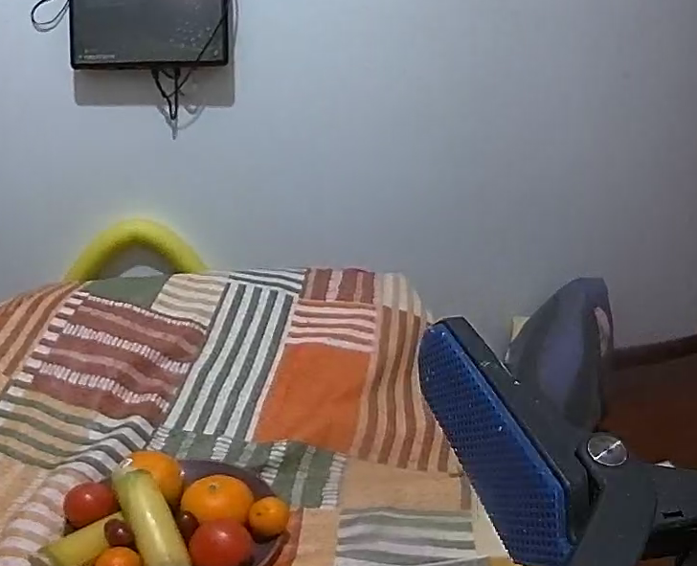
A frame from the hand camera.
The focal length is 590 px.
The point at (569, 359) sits 1513 millimeters from the camera.
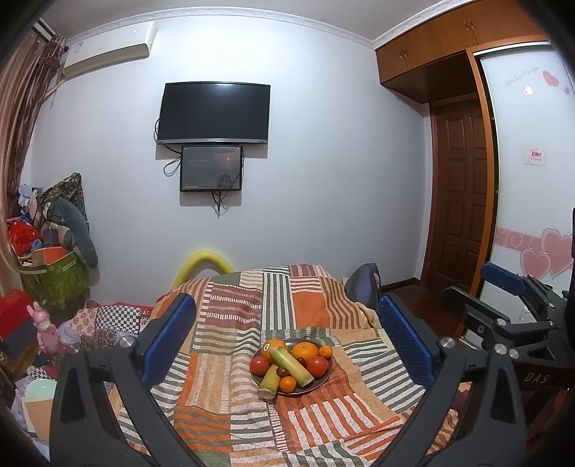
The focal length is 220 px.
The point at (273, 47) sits 1265 millimeters from the camera.
